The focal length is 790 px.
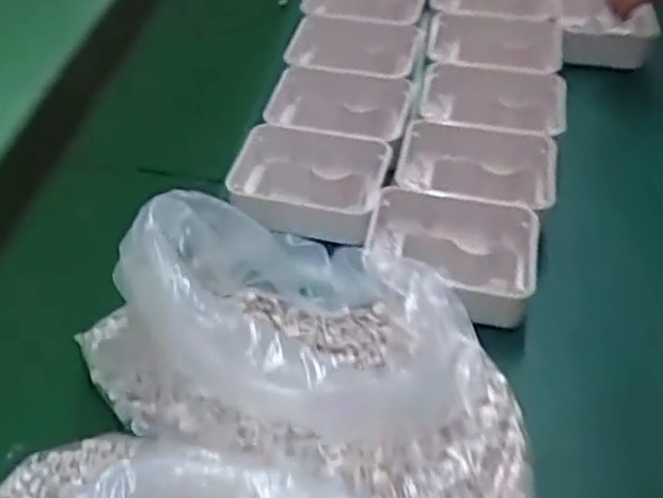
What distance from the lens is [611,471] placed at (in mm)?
819

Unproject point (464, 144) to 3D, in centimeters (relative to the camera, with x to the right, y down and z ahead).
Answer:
(11.6, -9.1, 70.5)

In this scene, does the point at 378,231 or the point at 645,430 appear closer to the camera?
the point at 378,231

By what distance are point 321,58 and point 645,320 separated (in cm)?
39.3

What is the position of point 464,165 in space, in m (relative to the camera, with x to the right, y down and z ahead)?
(0.113, -0.072, 0.688)

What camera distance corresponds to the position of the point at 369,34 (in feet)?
2.58

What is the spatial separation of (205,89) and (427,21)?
0.24 m

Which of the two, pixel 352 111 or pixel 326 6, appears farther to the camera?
pixel 326 6

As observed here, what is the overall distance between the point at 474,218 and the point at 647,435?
0.33 m

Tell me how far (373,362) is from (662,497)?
44.7cm

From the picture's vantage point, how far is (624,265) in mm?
743

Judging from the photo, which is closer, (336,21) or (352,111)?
(352,111)

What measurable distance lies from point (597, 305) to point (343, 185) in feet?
0.88

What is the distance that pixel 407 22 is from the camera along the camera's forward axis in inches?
32.20

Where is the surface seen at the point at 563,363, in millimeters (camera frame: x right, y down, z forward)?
(216, 108, 773)

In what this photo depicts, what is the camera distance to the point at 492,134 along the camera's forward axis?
70.7 cm

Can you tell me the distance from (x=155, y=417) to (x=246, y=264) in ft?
0.41

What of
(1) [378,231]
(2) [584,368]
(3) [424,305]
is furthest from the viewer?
(2) [584,368]

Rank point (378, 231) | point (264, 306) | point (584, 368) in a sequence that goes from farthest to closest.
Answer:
point (584, 368)
point (378, 231)
point (264, 306)

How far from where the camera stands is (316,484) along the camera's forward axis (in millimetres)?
434

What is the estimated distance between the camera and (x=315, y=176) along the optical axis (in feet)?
2.21

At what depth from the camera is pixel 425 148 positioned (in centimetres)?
70.1

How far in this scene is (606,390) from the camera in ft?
2.61
